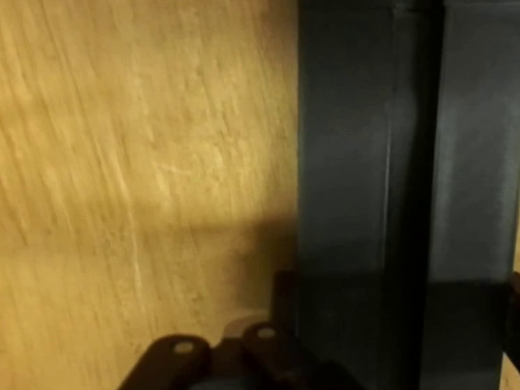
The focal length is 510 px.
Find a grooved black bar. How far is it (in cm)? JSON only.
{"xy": [491, 31], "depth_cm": 12.8}
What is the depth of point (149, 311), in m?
0.177
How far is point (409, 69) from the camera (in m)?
0.140
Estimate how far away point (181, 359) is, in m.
0.108
